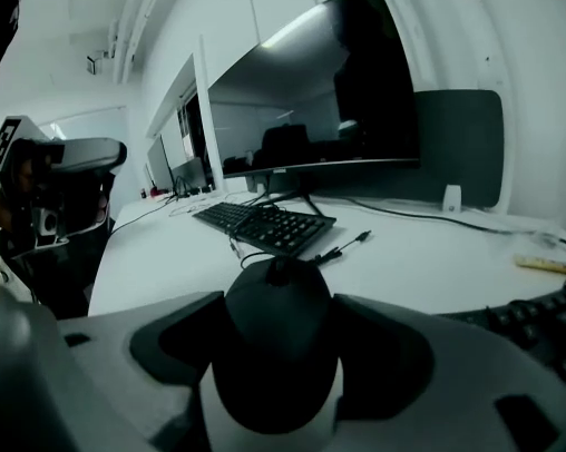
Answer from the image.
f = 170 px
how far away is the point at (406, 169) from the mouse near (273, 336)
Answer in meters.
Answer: Approximately 0.416 meters.
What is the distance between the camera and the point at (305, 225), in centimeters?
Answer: That's 28.7 centimeters.
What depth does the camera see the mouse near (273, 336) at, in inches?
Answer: Approximately 3.4 inches.
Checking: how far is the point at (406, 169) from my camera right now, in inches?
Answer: Around 12.7 inches.
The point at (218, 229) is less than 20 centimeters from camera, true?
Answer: No
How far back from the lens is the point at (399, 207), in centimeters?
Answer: Maybe 34.2 centimeters.
